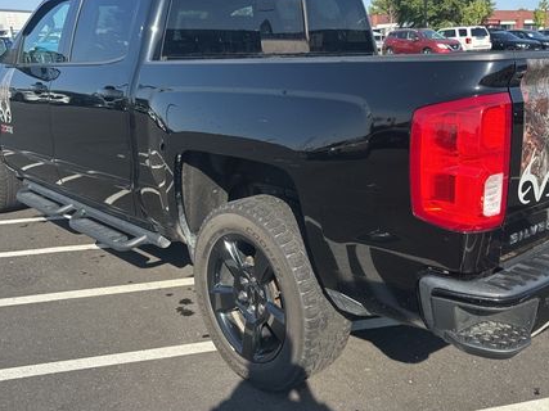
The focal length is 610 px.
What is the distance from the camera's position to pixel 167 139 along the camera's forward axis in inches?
126

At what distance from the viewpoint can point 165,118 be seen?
3172 mm

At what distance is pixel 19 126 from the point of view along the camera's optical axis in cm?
497

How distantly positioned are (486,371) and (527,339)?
40.6 inches

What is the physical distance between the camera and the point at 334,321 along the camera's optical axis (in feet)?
8.87

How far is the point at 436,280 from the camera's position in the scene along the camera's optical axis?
6.84 ft

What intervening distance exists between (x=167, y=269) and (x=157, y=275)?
134 millimetres

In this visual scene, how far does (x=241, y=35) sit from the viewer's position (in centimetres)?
384

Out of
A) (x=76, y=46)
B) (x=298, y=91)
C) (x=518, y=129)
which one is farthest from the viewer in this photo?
(x=76, y=46)

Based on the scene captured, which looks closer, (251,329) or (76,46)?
(251,329)

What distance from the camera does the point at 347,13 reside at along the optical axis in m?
4.56

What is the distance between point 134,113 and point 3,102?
7.68 ft

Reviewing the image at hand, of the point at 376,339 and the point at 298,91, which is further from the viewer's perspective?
the point at 376,339

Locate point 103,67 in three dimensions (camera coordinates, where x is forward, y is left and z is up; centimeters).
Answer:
(368, 101, 82)

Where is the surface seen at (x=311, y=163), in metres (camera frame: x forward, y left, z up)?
(2.41, -0.15, 0.17)

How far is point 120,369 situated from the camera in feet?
10.7

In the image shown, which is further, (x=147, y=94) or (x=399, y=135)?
(x=147, y=94)

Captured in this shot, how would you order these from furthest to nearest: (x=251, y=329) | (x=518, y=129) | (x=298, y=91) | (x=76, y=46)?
(x=76, y=46)
(x=251, y=329)
(x=298, y=91)
(x=518, y=129)

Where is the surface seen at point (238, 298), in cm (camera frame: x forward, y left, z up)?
(305, 17, -46)

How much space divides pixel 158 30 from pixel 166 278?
5.94 feet

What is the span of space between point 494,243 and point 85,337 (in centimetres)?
247

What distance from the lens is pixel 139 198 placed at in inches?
142

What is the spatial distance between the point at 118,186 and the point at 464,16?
57958mm
